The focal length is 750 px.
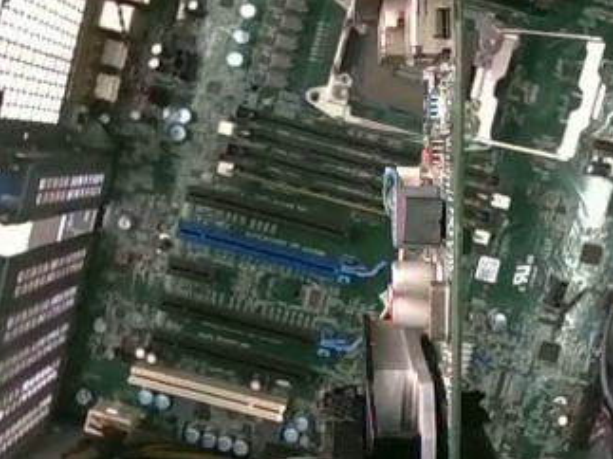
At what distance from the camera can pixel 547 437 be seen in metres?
0.41

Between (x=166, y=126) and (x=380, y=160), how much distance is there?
0.12 meters

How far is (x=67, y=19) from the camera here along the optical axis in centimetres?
34.8

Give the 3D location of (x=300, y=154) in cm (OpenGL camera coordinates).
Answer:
(-0.3, 4.0, -40.1)

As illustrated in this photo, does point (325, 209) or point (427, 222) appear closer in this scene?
point (427, 222)

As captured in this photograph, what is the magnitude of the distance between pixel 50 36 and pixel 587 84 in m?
0.25

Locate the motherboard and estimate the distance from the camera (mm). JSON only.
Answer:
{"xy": [249, 118], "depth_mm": 397}

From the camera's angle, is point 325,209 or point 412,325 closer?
point 412,325

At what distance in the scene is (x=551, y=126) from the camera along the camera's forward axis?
39.3 centimetres

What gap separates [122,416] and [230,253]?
0.10m

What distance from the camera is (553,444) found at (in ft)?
1.34

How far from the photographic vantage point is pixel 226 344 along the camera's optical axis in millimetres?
415

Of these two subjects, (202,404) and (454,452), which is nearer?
(454,452)

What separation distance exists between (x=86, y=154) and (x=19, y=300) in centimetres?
8.0

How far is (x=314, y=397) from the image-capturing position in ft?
1.36

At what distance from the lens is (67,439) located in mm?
406

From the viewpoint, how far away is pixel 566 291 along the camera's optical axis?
0.40 m

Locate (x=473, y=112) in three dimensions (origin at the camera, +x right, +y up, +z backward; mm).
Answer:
(89, 62, -389)
